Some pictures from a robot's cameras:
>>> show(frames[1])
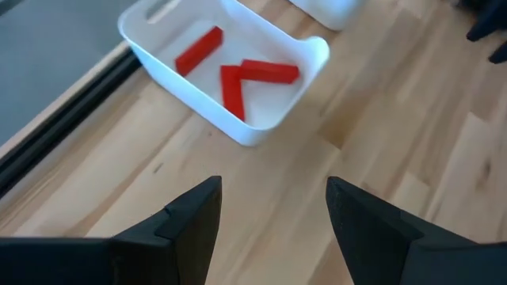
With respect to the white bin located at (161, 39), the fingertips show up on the right side of the frame.
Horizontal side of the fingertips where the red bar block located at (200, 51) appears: left
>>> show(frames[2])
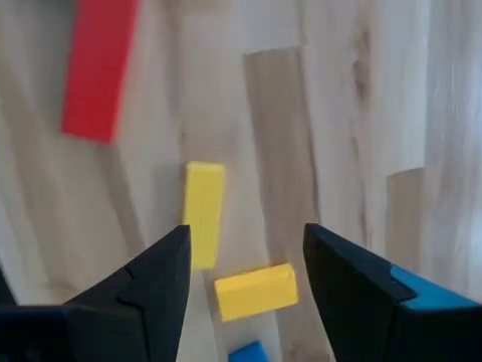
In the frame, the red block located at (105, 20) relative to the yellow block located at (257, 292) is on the left.
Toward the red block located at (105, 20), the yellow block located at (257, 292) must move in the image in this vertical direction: up.
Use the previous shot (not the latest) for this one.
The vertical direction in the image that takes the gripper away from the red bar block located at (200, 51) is down.
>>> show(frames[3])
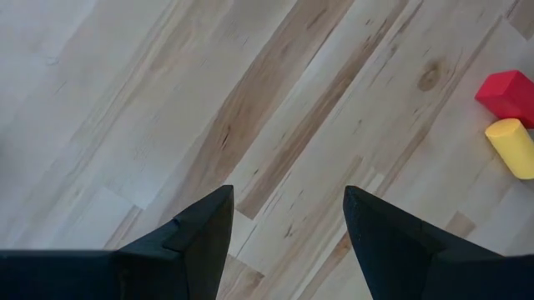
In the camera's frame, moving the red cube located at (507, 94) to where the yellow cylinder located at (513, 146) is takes 17 mm right, 50 mm down and 13 mm forward.
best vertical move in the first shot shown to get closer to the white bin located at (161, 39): up
